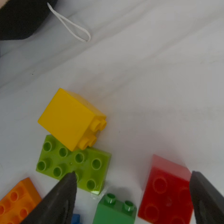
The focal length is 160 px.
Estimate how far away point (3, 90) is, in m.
0.174
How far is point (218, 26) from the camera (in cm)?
15.3
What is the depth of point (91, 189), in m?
0.134
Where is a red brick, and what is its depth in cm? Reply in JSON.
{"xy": [166, 197], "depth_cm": 10.0}
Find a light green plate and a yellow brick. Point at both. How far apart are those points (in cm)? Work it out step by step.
Light green plate: at (73, 165), depth: about 14.1 cm
Yellow brick: at (70, 118), depth: about 12.5 cm
Offset across the image: about 4.2 cm
Depth offset = 14.1 - 12.5 = 1.6 cm
Total distance = sqrt(offset across the image^2 + depth offset^2) = sqrt(4.2^2 + 1.6^2) = 4.5 cm
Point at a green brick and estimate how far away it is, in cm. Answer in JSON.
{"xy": [112, 216], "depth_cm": 12.4}
